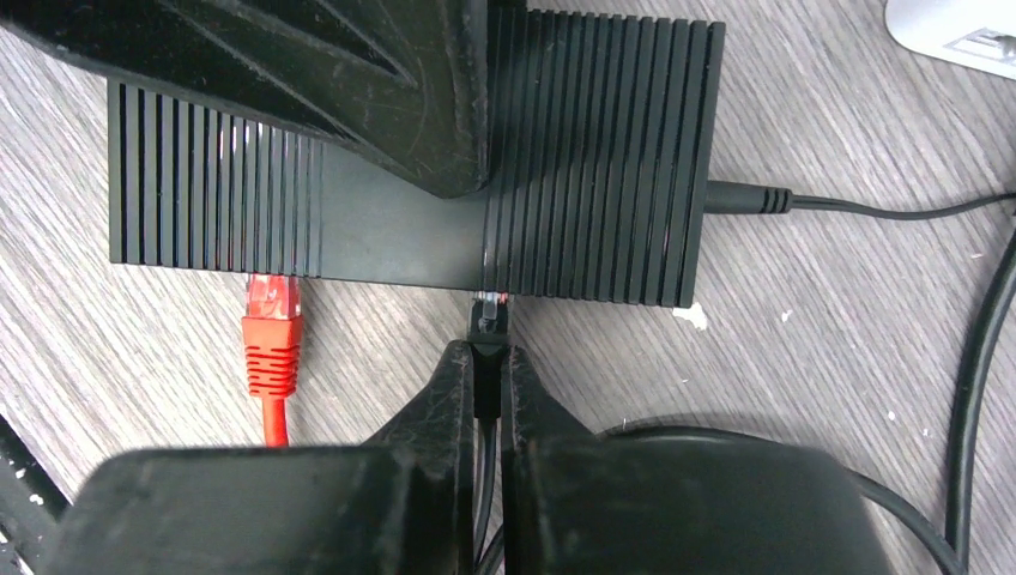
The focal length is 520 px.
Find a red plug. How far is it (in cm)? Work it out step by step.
Position in the image: (273, 322)
Endpoints: (247, 360), (297, 360)
Size in the image = 297 − 247 = 50 px
Actual size ≈ 1.2 cm
Depth = focal length × actual size ÷ size in the image = 520 × 1.2 ÷ 50 = 12.5 cm
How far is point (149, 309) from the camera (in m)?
0.150
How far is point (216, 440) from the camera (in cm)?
15.5
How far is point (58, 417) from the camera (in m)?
0.154
